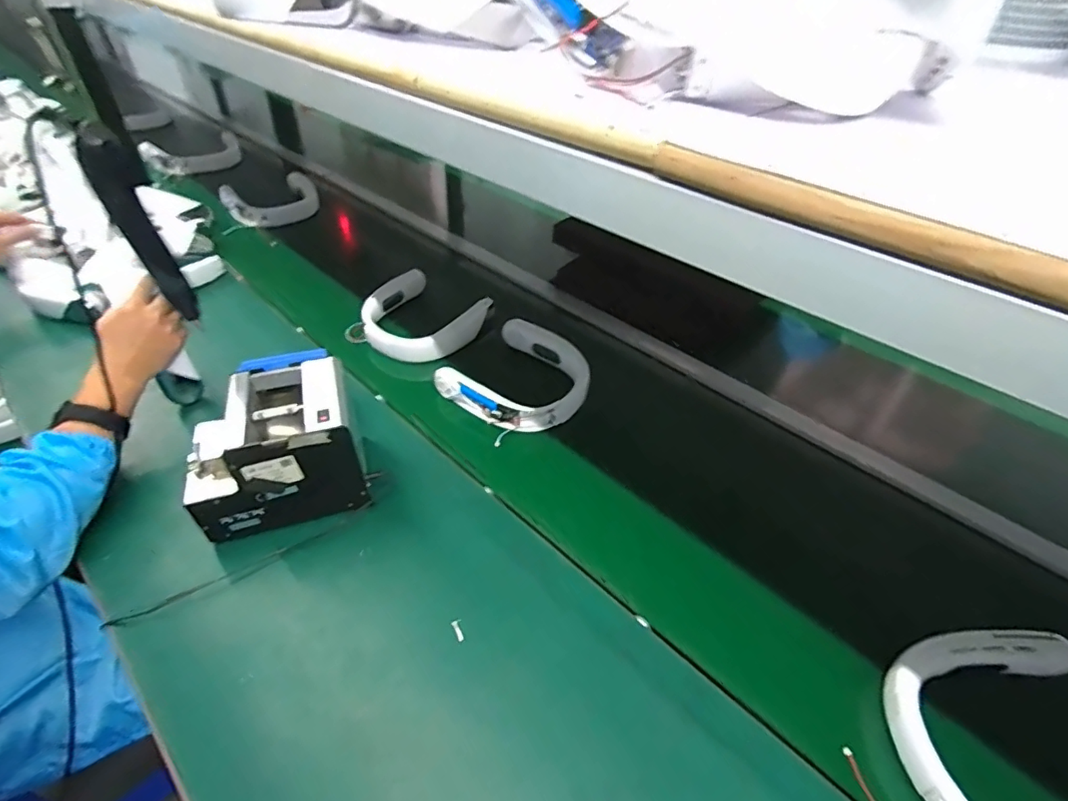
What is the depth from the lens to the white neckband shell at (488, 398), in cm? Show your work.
Opposite edges: (433, 380), (590, 372)
Actual size across the line of sight ≈ 24.8 cm
Size in pixels = √((590 − 433)² + (380 − 372)²) = 157 px
Focal length ≈ 520 px
Depth = focal length × actual size / size in pixels = 520 × 24.8 / 157 = 82.1 cm
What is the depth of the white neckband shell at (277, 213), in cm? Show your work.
Opposite edges: (227, 211), (318, 193)
Actual size across the line of sight ≈ 22.4 cm
Size in pixels = √((318 − 227)² + (211 − 193)²) = 93 px
Depth = focal length × actual size / size in pixels = 520 × 22.4 / 93 = 125.2 cm
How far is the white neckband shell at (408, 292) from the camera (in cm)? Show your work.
Opposite edges: (367, 297), (473, 340)
Actual size across the line of sight ≈ 20.3 cm
Size in pixels = √((473 − 367)² + (340 − 297)²) = 114 px
Depth = focal length × actual size / size in pixels = 520 × 20.3 / 114 = 92.6 cm
